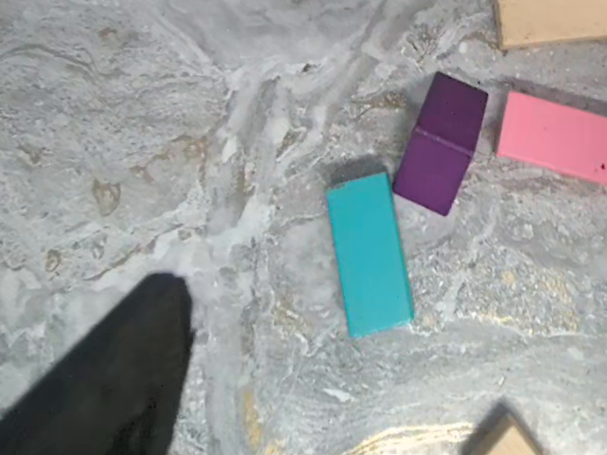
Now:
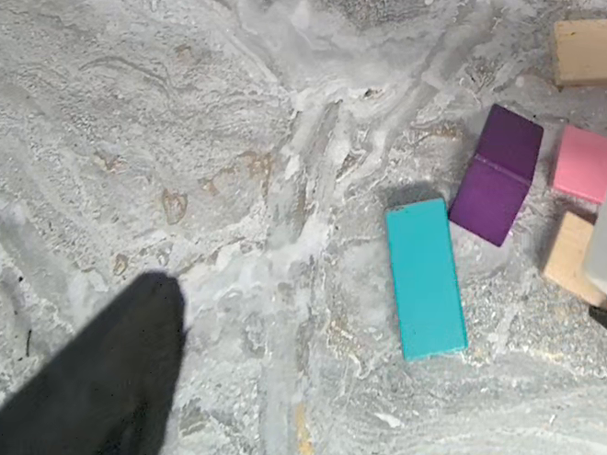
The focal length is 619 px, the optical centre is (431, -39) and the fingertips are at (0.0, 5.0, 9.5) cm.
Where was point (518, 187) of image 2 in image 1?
[459, 156]
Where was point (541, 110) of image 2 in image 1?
[485, 76]
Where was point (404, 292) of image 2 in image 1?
[349, 268]
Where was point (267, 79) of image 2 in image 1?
[199, 59]
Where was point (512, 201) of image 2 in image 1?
[456, 170]
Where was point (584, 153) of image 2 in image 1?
[528, 117]
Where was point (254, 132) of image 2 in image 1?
[187, 115]
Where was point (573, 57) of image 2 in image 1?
[516, 20]
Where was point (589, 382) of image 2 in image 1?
[537, 343]
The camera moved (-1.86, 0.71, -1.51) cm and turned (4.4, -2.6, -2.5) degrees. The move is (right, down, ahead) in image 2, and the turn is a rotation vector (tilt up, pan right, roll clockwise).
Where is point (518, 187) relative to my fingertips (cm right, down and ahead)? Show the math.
Same point in image 1: (459, 156)
Lens distortion: small
With the camera's turn undone = (459, 156) rotated by (-4.4, 2.6, 2.5) degrees = (479, 212)
Parallax in x = 479 - 518 = -39 px
Pixels from centre = 479 - 431 = 48 px
Depth = (focal length * move right - pixels from centre * move ahead) / parallax = (619 * (-1.86) - 48 * (-1.51)) / (-39) = (-1151.34 - (-72.48)) / (-39) = -1078.86 / (-39) = 27.7 cm
Right of the camera: about 3.9 cm
Down from the camera: about 9.5 cm
Offset = (right, down, depth) - fingertips = (3.9, 9.5, 27.7) - (0.0, 5.0, 9.5) = (3.9, 4.5, 18.2) cm
Would closing now pinch that exact spot? no
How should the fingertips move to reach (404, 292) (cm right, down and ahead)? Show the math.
Same point in image 1: (349, 268)
Lens distortion: small
With the camera's turn undone = (349, 268) rotated by (-4.4, 2.6, 2.5) degrees = (360, 324)
Parallax in x = 360 - 404 = -44 px
Pixels from centre = 360 - 431 = -71 px
Depth = (focal length * move right - pixels from centre * move ahead) / parallax = (619 * (-1.86) - (-71) * (-1.51)) / (-44) = (-1151.34 - 107.21) / (-44) = -1258.55 / (-44) = 28.6 cm
Right of the camera: about -1.2 cm
Down from the camera: about 14.4 cm
Offset = (right, down, depth) - fingertips = (-1.2, 14.4, 28.6) - (0.0, 5.0, 9.5) = (-1.2, 9.4, 19.1) cm
Would closing now pinch that exact spot? no
